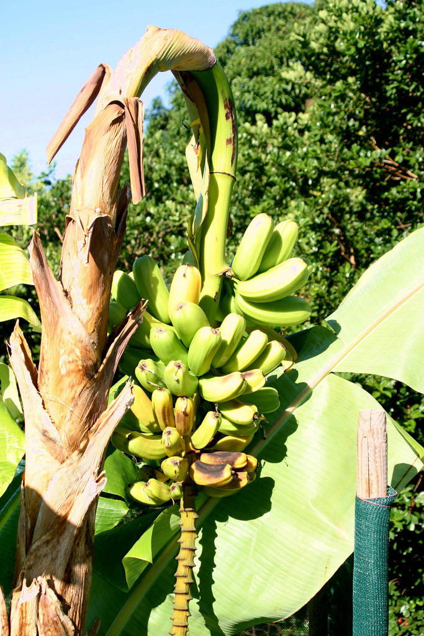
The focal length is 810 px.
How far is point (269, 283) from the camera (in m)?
1.504
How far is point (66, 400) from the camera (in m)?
1.312
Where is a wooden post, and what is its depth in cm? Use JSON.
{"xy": [372, 454], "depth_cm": 141.0}
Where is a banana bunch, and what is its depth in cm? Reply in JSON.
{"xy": [205, 364], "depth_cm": 142.7}
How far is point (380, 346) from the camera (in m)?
1.735
